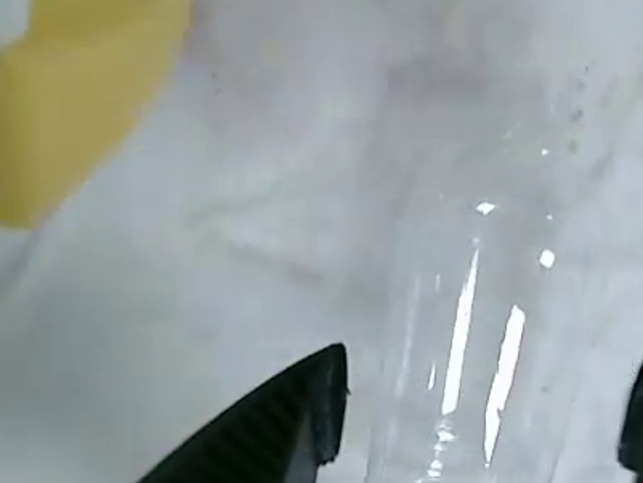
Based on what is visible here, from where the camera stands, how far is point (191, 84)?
0.560 ft

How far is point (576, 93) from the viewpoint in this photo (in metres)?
0.16

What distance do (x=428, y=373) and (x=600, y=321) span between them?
0.151 feet

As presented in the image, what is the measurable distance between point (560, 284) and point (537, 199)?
23 mm

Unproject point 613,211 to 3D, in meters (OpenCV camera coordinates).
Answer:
(0.068, -0.007, 0.165)

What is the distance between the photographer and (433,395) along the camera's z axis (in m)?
0.19

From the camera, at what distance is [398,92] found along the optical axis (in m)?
0.16

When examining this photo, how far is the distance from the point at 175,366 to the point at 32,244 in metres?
0.05

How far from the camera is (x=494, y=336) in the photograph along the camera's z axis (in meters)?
0.18

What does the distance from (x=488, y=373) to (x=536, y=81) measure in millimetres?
75

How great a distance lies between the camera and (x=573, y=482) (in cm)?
19.2

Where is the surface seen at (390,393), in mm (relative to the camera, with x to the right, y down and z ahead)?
(18, 41, 191)

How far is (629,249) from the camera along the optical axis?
0.17 m

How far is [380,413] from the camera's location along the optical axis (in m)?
0.19
